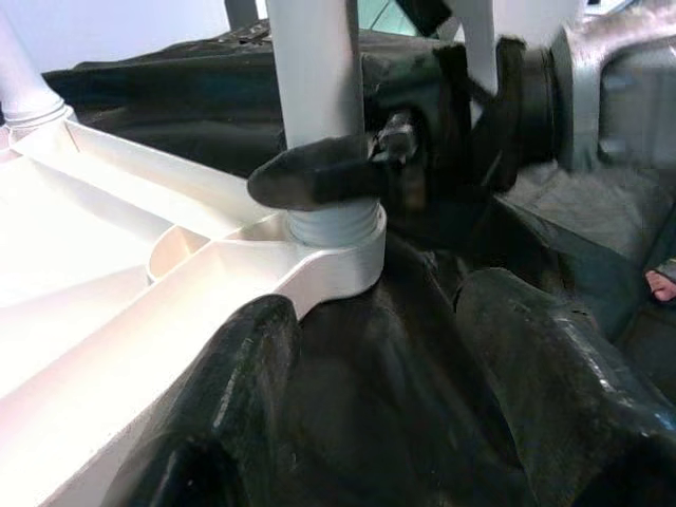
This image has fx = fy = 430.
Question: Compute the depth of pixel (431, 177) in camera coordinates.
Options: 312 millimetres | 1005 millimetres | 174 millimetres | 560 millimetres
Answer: 174 millimetres

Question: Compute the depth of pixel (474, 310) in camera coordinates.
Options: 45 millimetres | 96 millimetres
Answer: 96 millimetres

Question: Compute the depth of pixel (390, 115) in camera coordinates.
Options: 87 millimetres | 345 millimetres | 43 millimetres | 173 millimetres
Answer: 173 millimetres

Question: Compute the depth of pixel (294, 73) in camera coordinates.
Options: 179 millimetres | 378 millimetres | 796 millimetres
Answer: 179 millimetres

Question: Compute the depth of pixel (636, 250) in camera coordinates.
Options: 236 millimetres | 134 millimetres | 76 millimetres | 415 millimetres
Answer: 236 millimetres

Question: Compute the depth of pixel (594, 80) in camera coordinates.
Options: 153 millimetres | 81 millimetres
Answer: 153 millimetres

